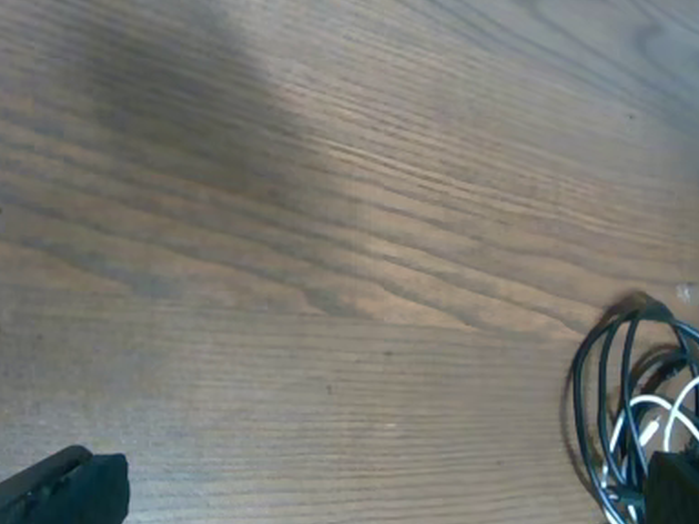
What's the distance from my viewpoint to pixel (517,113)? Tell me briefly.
Depth: 392 millimeters.
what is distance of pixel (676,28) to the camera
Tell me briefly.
519 millimeters or so.
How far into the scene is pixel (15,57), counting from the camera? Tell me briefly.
Estimated at 254 millimeters.
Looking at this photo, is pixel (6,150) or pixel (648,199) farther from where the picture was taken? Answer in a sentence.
The farther one is pixel (648,199).
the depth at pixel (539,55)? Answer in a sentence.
It's 416 millimeters away.
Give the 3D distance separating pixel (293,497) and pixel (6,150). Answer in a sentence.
The distance is about 189 millimeters.
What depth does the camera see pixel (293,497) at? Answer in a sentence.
It's about 266 millimeters away.
